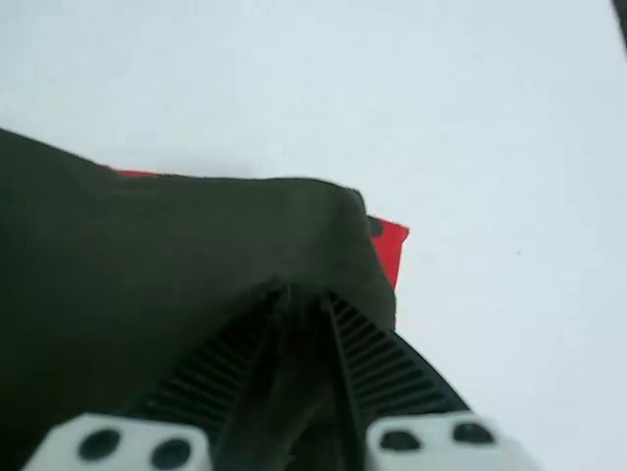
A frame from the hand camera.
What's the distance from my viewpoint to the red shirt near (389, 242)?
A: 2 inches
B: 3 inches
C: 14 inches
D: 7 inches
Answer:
D
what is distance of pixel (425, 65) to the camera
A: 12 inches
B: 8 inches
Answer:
B
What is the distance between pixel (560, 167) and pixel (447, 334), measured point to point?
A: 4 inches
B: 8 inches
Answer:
A
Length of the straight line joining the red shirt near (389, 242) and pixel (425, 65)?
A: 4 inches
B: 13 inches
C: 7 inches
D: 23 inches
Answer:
A
